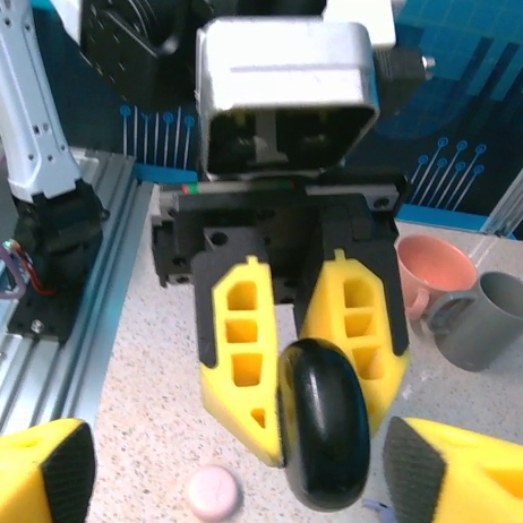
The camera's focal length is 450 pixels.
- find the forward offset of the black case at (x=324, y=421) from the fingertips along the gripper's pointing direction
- Approx. 0.019 metres.
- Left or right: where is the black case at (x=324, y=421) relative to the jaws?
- Right.
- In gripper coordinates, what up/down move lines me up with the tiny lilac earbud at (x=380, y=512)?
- 0.330 metres down.
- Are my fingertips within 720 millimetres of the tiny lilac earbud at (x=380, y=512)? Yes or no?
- Yes.
